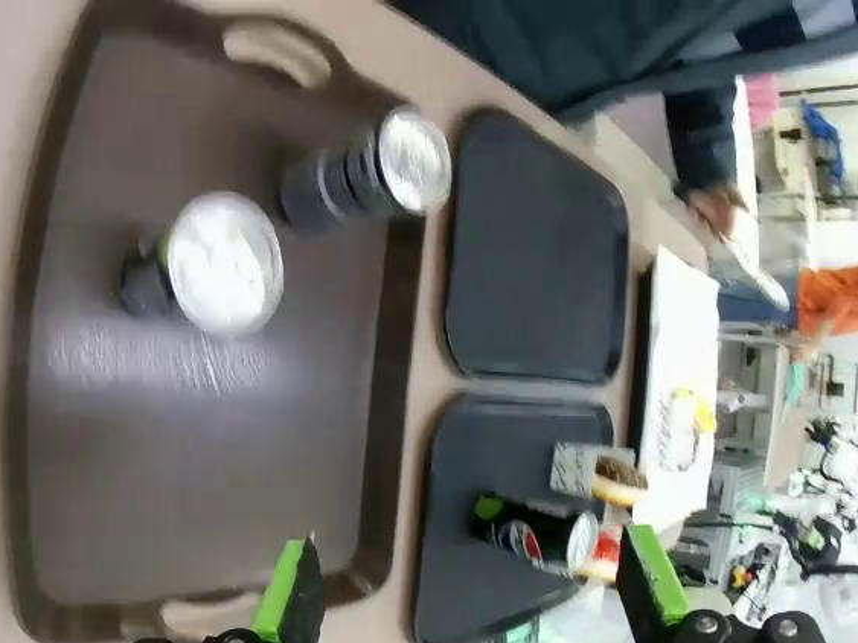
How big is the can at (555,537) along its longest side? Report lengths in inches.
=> Around 4.8 inches.
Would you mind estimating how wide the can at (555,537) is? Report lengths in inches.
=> Around 2.0 inches.
